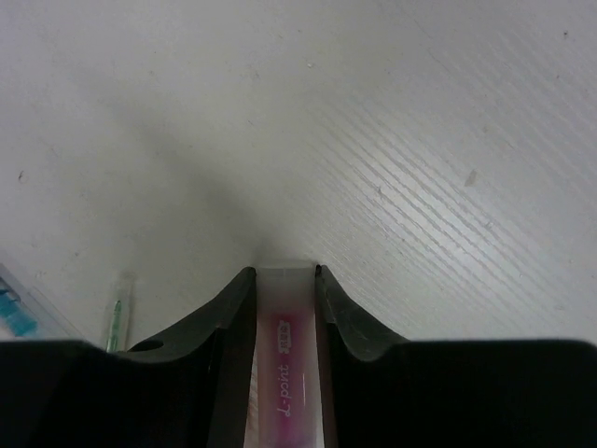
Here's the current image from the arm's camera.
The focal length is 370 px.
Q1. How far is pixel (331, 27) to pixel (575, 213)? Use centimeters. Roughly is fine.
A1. Looks like 12 cm.

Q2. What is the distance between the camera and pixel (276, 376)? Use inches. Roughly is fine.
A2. The camera is 6 in from pixel (276, 376).

